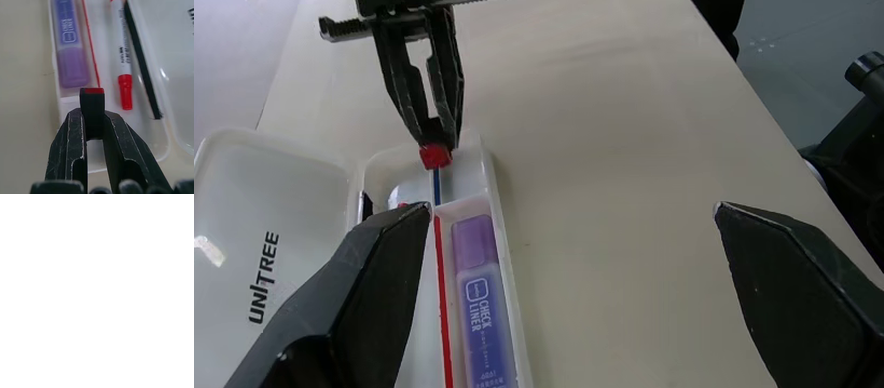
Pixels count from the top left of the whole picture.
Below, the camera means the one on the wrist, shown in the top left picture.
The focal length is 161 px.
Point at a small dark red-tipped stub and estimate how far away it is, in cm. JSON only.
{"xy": [92, 105], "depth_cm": 8.7}
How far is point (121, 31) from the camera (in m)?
0.159
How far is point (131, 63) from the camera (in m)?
0.155
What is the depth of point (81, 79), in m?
0.147
